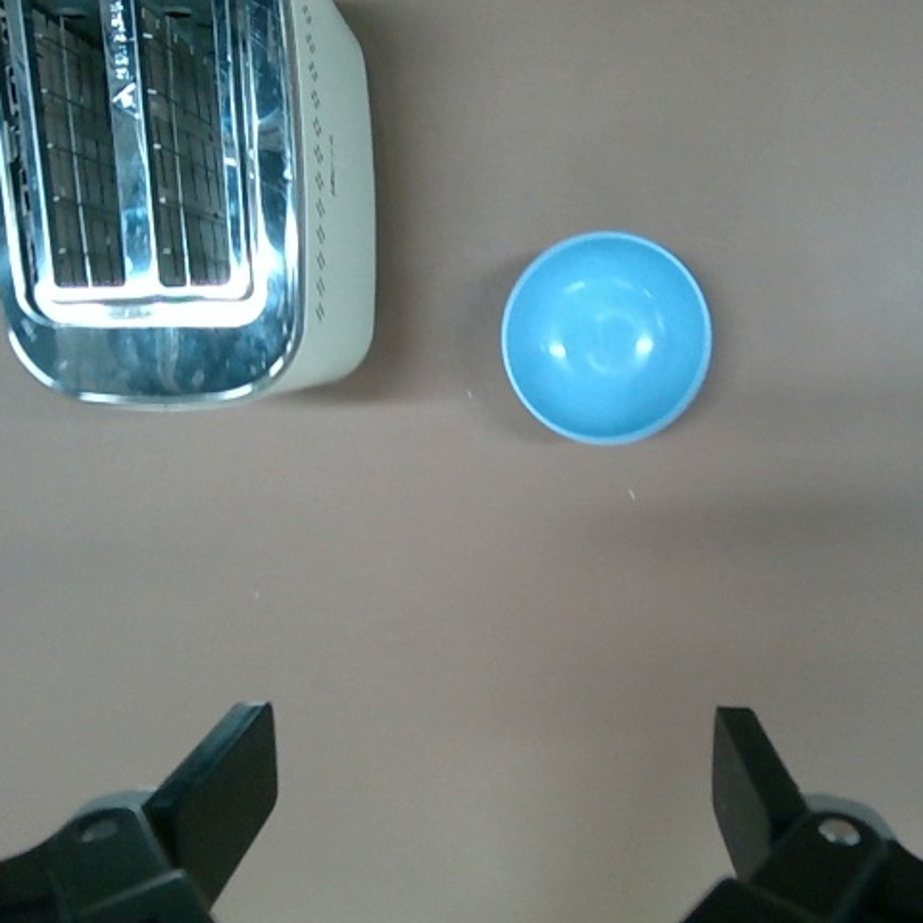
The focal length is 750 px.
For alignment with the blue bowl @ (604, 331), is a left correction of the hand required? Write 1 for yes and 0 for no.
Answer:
0
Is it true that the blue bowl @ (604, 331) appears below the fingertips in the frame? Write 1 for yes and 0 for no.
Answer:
0
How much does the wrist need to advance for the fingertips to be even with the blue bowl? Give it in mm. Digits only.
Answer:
370
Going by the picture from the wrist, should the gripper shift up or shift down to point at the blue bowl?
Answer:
up
